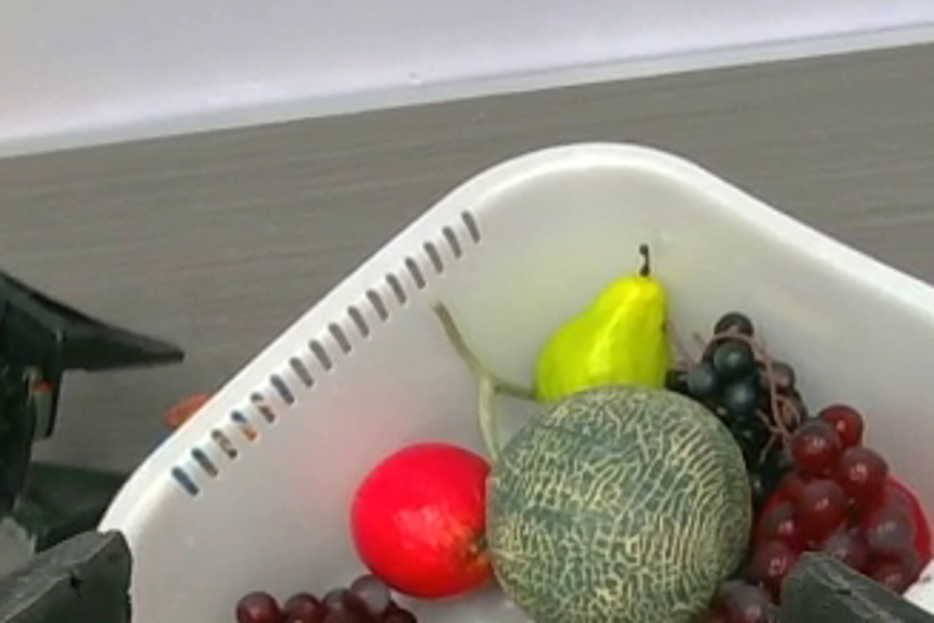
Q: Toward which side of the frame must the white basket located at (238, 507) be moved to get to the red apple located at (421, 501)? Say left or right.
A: right
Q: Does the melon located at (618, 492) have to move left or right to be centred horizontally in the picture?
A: left
